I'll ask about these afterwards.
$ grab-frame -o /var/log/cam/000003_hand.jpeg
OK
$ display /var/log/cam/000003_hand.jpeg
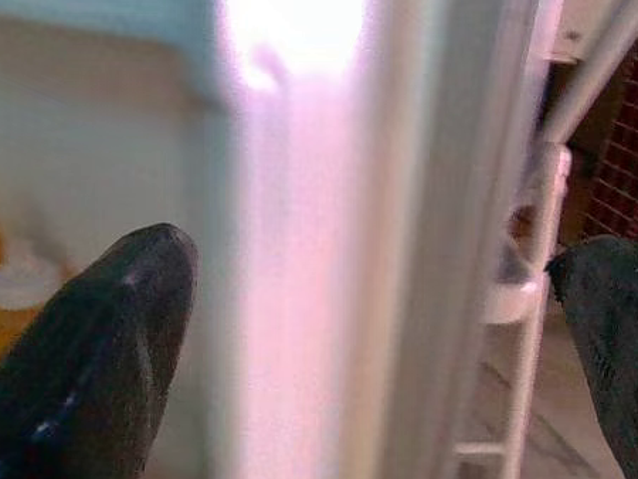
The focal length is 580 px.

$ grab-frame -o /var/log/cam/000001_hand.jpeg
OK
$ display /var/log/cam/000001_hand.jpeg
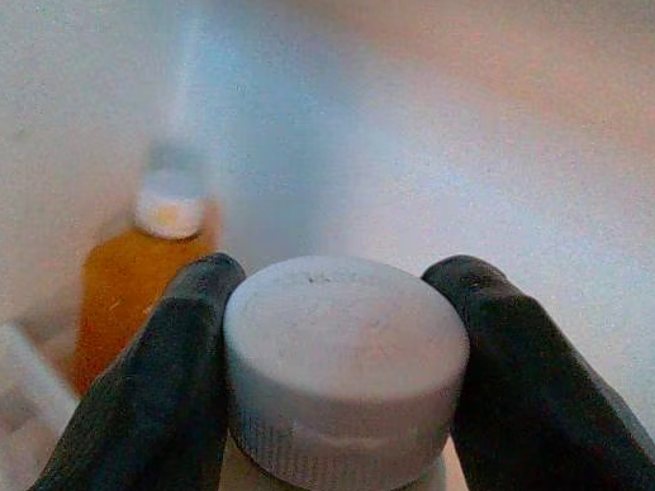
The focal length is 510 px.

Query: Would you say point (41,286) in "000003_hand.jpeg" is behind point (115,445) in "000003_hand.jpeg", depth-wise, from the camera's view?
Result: Yes.
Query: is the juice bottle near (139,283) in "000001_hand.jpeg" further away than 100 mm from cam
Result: Yes.
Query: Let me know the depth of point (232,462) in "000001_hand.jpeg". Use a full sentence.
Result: Point (232,462) in "000001_hand.jpeg" has a depth from the camera of 77 mm.
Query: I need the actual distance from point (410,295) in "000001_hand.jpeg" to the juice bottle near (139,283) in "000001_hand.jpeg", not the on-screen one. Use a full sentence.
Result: The real-world distance between point (410,295) in "000001_hand.jpeg" and the juice bottle near (139,283) in "000001_hand.jpeg" is approximately 152 mm.
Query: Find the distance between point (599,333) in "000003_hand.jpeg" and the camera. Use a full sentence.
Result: Looking through the camera, point (599,333) in "000003_hand.jpeg" is about 85 mm away.
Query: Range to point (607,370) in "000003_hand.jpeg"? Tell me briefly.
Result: Point (607,370) in "000003_hand.jpeg" lies at roughly 83 mm from the camera.
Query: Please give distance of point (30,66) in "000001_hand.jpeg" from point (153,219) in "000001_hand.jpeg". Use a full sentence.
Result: Point (30,66) in "000001_hand.jpeg" and point (153,219) in "000001_hand.jpeg" sit about 68 mm from each other.
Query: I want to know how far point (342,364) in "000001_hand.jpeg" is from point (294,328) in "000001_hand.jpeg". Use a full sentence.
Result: In the real scene, point (342,364) in "000001_hand.jpeg" and point (294,328) in "000001_hand.jpeg" are separated by 9 mm, point to point.
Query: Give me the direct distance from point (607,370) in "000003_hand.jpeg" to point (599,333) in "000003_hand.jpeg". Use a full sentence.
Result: Taking depth into account, point (607,370) in "000003_hand.jpeg" and point (599,333) in "000003_hand.jpeg" are 6 mm apart.
